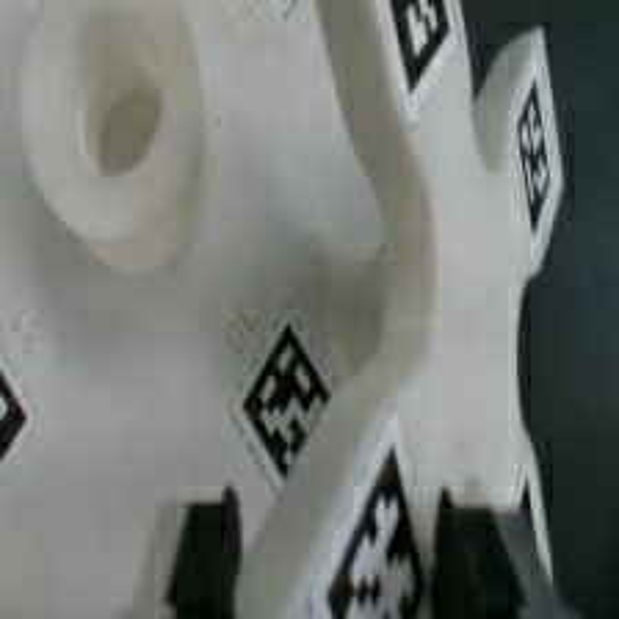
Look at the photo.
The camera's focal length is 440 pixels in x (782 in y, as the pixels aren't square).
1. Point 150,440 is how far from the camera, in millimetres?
128 millimetres
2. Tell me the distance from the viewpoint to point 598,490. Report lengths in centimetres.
14.1 centimetres
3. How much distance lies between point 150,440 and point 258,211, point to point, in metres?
0.050 metres
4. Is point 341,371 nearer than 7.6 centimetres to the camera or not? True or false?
False
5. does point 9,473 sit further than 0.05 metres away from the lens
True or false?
True
